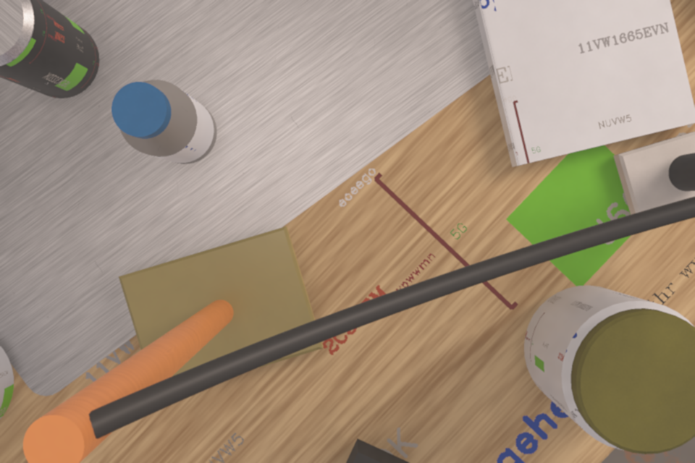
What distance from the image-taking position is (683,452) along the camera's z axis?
122.3 centimetres

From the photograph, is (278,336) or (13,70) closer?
(278,336)

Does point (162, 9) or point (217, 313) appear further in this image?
point (162, 9)

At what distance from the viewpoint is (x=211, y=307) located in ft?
1.777

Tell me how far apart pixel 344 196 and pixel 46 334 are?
23.1 cm

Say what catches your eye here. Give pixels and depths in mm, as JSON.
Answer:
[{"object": "jar", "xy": [616, 367], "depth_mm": 476}]

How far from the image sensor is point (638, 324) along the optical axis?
0.476 metres

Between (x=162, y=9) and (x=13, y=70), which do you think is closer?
(x=13, y=70)

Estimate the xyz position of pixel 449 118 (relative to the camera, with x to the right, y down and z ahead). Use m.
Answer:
(0.071, -0.079, 0.604)

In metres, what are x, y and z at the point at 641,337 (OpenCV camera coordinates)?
(0.162, 0.059, 0.476)

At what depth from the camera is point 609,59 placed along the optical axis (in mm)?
583

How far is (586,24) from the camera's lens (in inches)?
22.94

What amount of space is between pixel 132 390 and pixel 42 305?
320mm

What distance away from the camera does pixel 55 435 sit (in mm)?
255

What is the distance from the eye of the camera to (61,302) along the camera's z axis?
0.605 meters

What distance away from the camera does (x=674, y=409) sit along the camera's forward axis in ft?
1.564

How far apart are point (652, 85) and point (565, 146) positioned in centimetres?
7.2

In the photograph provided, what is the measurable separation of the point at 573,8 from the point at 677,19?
8.1 centimetres
